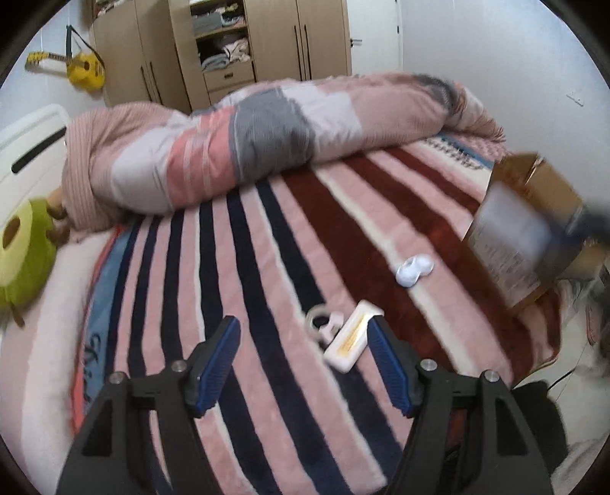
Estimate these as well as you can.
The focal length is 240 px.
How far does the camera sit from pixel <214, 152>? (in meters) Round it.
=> Roughly 0.44 meters.
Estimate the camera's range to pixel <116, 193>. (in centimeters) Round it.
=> Roughly 39 centimeters.
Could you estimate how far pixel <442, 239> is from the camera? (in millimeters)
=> Roughly 338 millimeters.
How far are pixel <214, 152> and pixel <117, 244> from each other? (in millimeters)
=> Roughly 332 millimeters.
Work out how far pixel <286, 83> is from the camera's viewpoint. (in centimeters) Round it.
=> Roughly 81 centimeters.
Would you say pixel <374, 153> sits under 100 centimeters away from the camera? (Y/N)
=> Y.
